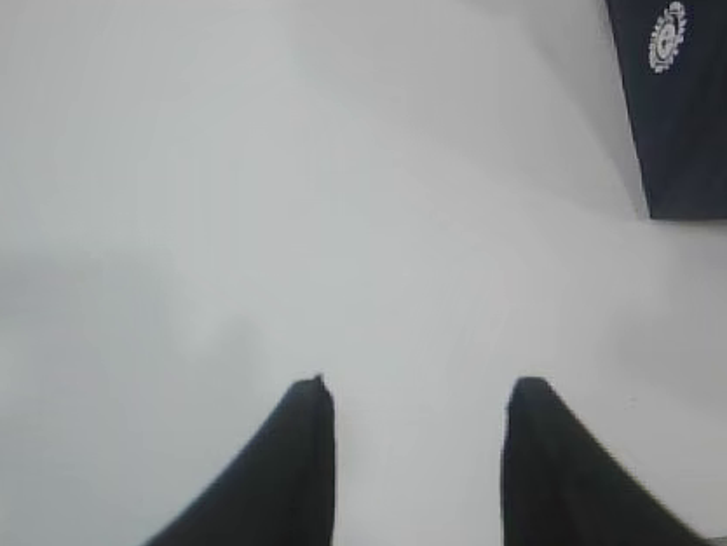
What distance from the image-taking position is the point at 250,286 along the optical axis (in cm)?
44.3

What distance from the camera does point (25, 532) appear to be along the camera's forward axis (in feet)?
1.27

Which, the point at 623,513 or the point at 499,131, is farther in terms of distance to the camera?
the point at 499,131

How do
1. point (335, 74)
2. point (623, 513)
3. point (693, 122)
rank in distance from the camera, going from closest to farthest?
point (623, 513) → point (693, 122) → point (335, 74)

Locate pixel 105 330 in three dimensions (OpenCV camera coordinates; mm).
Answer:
(-128, 28, 437)

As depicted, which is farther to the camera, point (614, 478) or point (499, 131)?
point (499, 131)

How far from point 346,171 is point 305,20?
13.1cm

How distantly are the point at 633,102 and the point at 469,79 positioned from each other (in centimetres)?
9.7

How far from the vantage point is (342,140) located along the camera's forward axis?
490 mm

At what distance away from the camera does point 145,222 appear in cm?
47.1

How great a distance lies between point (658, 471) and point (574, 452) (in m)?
0.30

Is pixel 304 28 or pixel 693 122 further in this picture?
pixel 304 28

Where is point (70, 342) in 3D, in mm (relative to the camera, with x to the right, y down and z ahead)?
(-144, 34, 436)

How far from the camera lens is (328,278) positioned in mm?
441

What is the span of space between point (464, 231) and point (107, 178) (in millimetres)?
205

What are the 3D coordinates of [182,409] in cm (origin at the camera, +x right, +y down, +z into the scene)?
(-8.4, 6.3, 41.1)

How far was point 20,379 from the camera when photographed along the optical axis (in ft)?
1.40

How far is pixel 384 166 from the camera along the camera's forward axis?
47.7 centimetres

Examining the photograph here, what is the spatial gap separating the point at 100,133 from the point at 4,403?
17.0 centimetres

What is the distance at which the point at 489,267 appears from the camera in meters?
0.43

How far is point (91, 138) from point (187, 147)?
59mm

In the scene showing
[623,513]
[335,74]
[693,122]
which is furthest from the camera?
[335,74]

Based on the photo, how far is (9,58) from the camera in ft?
1.81
